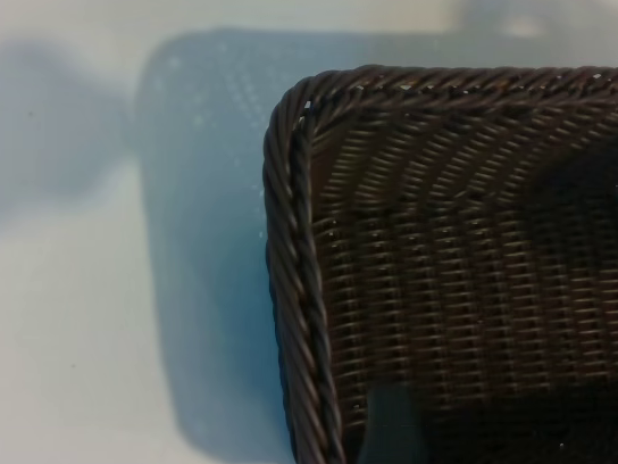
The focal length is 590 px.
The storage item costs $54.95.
[request] Need depth of the spot at (197, 291) from the camera. In centimetres, please.
[reply] 28.4
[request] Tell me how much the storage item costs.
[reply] $54.95
[request] Estimate the distance between the camera and the spot at (208, 433). In centimetres, please.
[reply] 27.9
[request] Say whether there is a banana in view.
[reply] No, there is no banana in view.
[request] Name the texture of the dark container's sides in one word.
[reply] woven
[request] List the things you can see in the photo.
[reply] dark brown basket, pale surface
[request] I'm trying to tell which is farther from the camera, the basket at (295, 309) or the spot at (131, 462).
[reply] spot at (131, 462)
